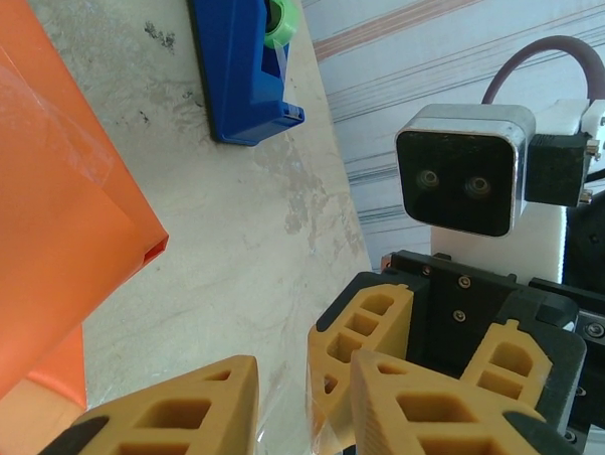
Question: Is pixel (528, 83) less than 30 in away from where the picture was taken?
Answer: Yes

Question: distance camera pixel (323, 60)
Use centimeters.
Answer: 65.7 cm

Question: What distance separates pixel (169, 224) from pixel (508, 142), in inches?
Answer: 8.9 in

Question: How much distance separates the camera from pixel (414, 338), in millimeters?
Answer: 163 mm

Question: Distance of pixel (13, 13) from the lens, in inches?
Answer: 5.3 in

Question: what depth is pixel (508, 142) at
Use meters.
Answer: 0.121 m

